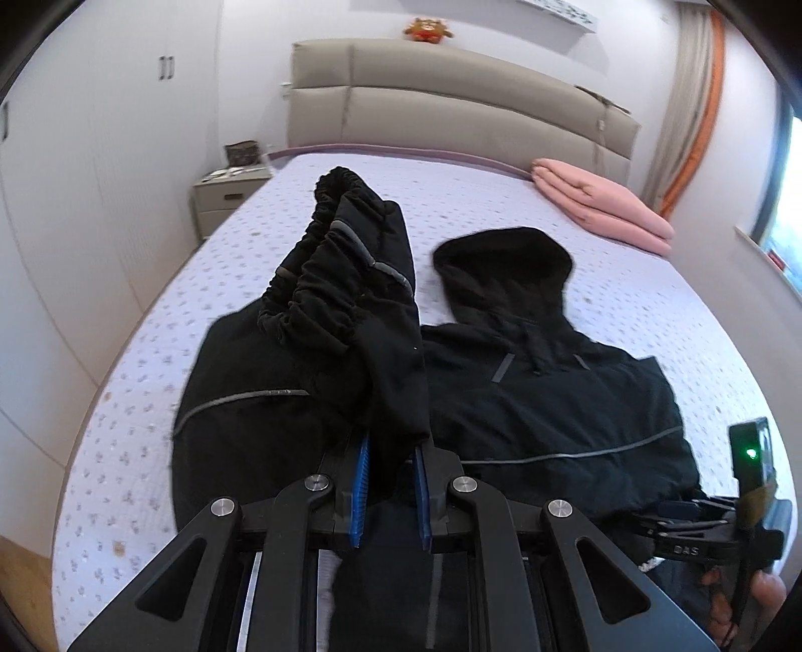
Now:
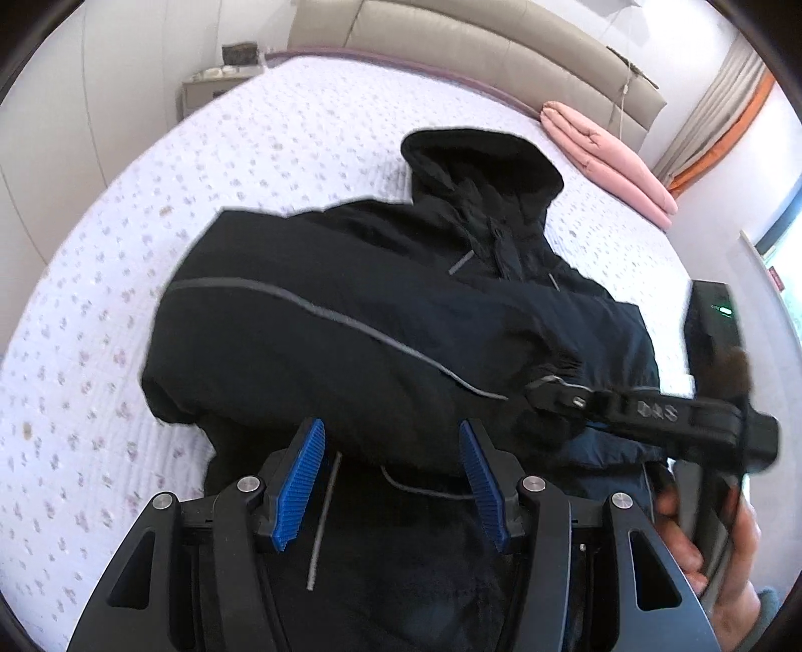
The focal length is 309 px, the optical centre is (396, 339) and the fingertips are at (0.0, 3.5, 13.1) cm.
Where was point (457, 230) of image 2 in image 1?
[497, 340]
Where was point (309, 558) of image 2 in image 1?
[426, 623]
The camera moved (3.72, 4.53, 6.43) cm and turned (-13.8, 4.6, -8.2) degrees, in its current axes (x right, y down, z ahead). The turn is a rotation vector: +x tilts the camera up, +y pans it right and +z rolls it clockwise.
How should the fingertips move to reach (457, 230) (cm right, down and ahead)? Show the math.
Same point in image 1: (497, 340)
Lens distortion: too large to triangulate
Estimated depth ≈ 33.4 cm
Right of the camera ≈ 7.0 cm
Down from the camera ≈ -12.4 cm
Offset = (right, down, depth) - fingertips = (7.0, -12.4, 33.4) - (0.0, 3.5, 13.1) = (7.0, -15.9, 20.3) cm
Is that point where the fingertips would close? no
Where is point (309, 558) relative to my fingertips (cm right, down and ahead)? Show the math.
Same point in image 1: (426, 623)
Lens distortion: too large to triangulate
Estimated depth ≈ 16.0 cm
Right of the camera ≈ -5.8 cm
Down from the camera ≈ 14.5 cm
Offset = (right, down, depth) - fingertips = (-5.8, 14.5, 16.0) - (0.0, 3.5, 13.1) = (-5.8, 11.0, 2.9) cm
Is that point where the fingertips would close? no
